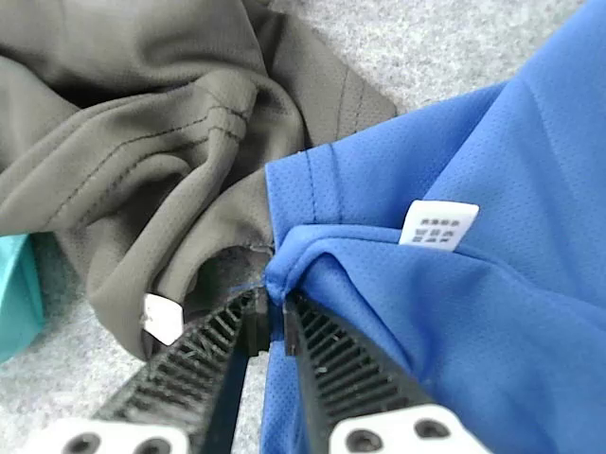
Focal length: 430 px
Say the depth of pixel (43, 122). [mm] Roughly 118 mm from the viewpoint.
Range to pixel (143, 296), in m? The depth is 0.116 m.
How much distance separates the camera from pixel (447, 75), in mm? About 134 mm.
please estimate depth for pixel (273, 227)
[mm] It's about 112 mm away.
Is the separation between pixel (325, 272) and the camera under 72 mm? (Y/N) N
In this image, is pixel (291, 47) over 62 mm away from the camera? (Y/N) Y
